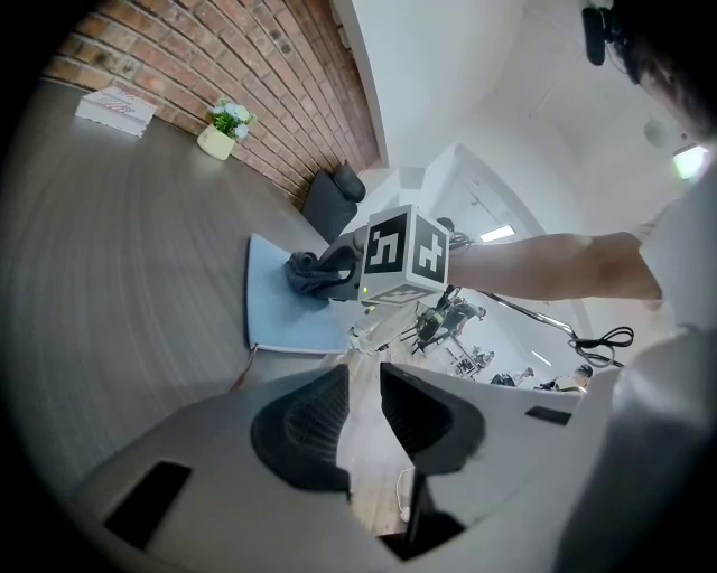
Depth check: is the spot at (356, 146) in front of the notebook near (276, 313) from the camera's point of view?
nope
Depth check: is the spot at (217, 232) in front of the spot at (368, 148) from the camera's point of view?
yep
Depth check: is the dark chair near (333, 199) in front of the spot at (329, 270) from the camera's point of view?
nope
